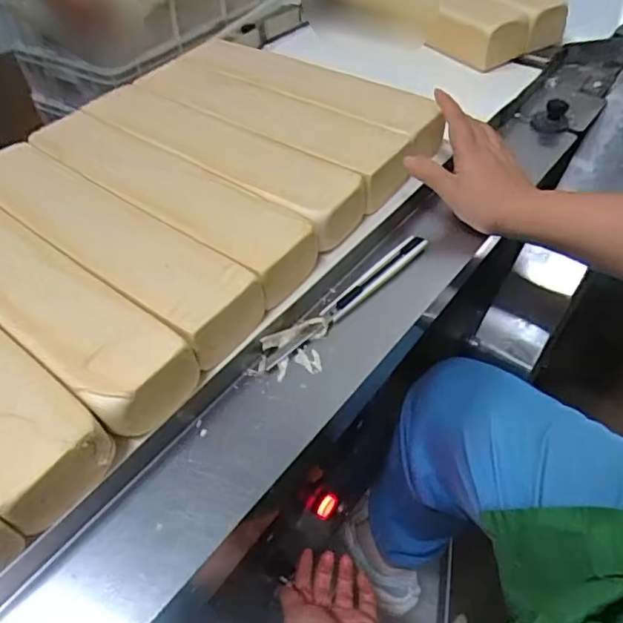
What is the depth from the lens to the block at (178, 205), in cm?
54.4
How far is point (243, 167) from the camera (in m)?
0.55
